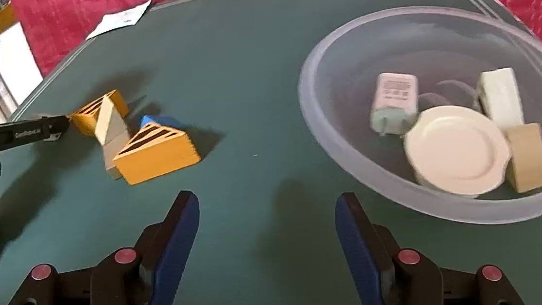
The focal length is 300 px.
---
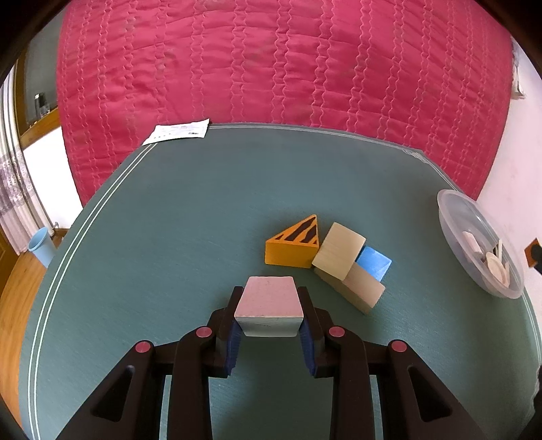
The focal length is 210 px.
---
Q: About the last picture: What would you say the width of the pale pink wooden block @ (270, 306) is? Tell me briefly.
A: Maybe 3.1 cm.
